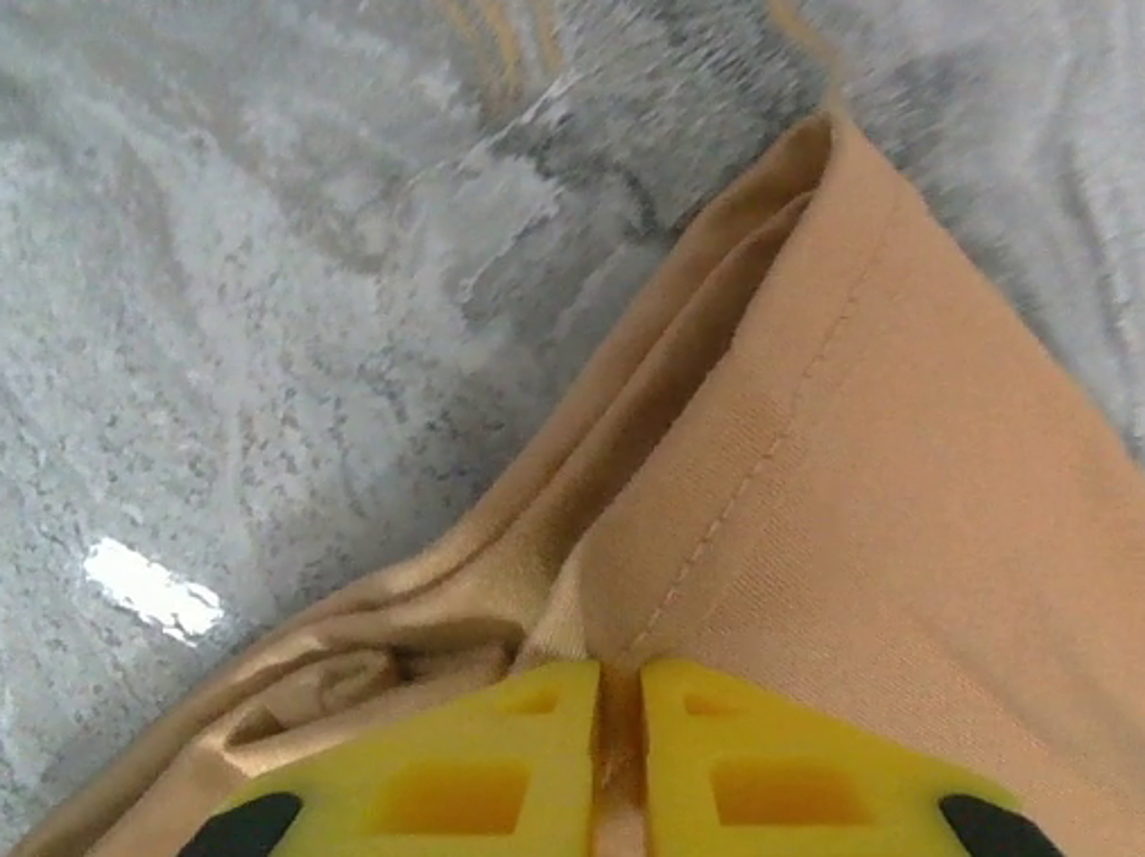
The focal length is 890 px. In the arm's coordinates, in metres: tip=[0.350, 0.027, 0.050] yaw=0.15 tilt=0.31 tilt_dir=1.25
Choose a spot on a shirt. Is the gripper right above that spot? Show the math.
Shirt: at (890, 512)
Where the gripper would land: (606, 662)
Gap right in the image: about 0.042 m
Gap up in the image: about 0.010 m
Image right, in the arm's axes = (cos(yaw), sin(yaw)) = (cos(0.15), sin(0.15)) = (0.989, 0.149)
Image up, in the arm's axes = (-sin(yaw), cos(yaw)) = (-0.149, 0.989)
Move = gap right * image right + gap up * image up = 0.042 * (0.989, 0.149) + 0.010 * (-0.149, 0.989) = (0.040, 0.016) m
Goal = tip + move = (0.350, 0.027) + (0.040, 0.016) = (0.390, 0.043) m
Length of the move = sqrt(0.040^2 + 0.016^2) = 0.043 m
Lined up (within 0.02 m)? 0.043 >= 0.02, so no
